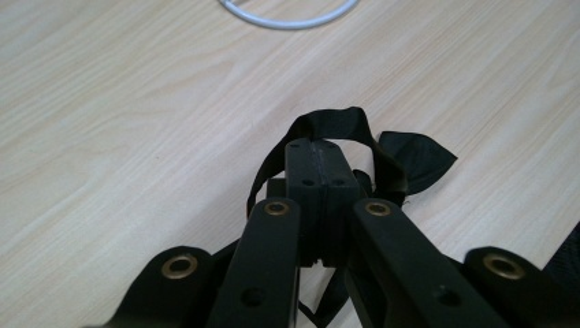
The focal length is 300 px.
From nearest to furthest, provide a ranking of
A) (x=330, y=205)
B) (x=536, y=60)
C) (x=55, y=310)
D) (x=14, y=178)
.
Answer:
(x=330, y=205) < (x=55, y=310) < (x=14, y=178) < (x=536, y=60)

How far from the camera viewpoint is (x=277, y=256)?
0.06 m

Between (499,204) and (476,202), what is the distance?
0.01 m

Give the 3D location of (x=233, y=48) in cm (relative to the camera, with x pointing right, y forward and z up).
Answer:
(-4.3, 22.3, 8.7)

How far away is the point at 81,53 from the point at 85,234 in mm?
137

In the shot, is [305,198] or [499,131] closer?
[305,198]

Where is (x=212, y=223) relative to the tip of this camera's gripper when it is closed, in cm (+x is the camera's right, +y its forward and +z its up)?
(-5.7, 6.9, -3.4)

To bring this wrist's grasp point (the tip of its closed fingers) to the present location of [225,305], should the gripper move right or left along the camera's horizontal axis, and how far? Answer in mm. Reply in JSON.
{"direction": "left", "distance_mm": 21}

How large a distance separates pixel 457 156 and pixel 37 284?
0.880 ft

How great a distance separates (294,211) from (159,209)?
0.14m

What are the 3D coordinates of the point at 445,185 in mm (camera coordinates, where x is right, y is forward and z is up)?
(100, 191, -14)

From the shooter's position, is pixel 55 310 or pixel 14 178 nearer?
pixel 55 310

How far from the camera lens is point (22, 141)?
0.650ft

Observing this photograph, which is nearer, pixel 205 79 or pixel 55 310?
pixel 55 310

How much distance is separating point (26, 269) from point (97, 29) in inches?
6.94

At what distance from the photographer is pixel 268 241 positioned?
0.07m

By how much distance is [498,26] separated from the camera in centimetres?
23.2

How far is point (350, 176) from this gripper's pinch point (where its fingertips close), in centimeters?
2.1

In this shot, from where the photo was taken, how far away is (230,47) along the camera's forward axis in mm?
224

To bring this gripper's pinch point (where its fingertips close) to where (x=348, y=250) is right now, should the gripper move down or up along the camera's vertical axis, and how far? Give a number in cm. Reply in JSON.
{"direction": "down", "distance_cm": 2.3}

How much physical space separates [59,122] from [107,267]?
0.354ft

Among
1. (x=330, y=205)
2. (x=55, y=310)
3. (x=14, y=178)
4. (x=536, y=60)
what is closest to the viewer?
(x=330, y=205)

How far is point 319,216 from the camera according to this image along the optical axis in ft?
0.29

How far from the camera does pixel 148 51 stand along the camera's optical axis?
223mm

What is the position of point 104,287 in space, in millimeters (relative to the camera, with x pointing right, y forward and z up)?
(-106, 168, -71)

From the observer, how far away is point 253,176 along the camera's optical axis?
0.19 metres

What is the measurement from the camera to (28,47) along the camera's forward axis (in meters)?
0.22
